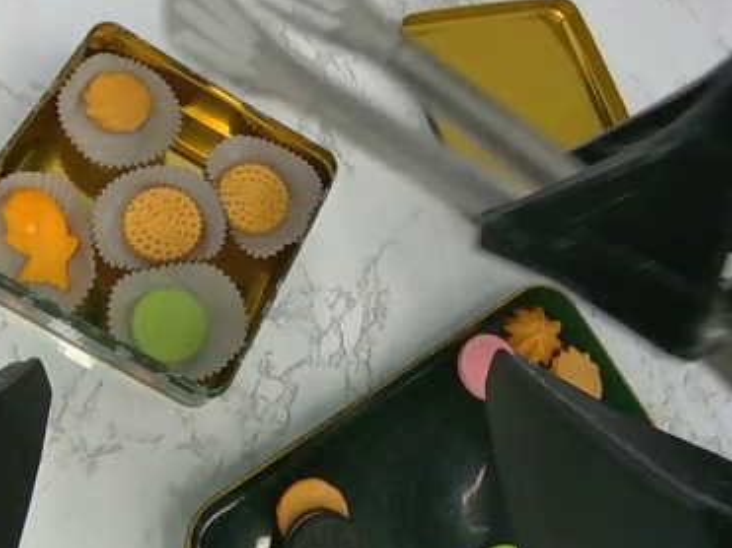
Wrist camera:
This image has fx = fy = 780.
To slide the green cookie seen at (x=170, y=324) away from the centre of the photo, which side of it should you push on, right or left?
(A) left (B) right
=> B
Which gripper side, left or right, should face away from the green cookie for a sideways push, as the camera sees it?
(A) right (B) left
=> A
